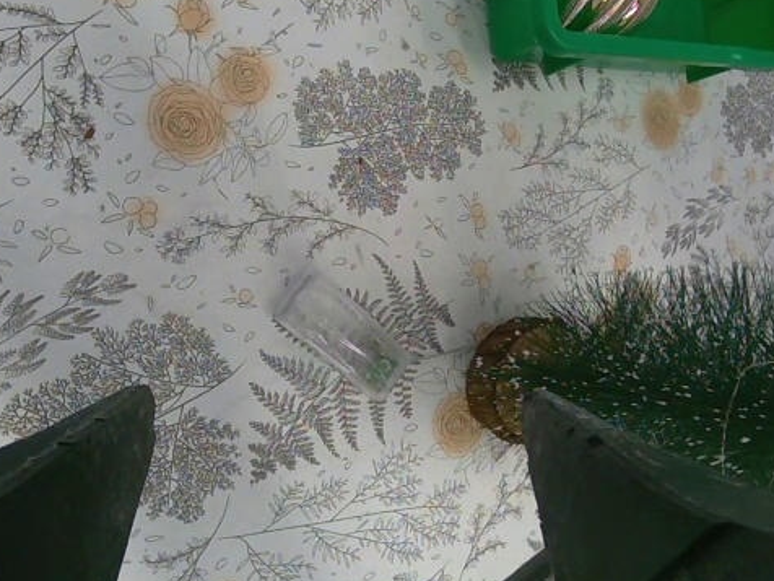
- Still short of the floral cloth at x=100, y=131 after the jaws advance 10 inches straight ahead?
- No
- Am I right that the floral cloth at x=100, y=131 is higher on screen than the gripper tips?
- Yes.
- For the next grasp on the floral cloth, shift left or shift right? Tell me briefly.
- Left, that's it.
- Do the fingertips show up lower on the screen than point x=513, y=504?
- No.
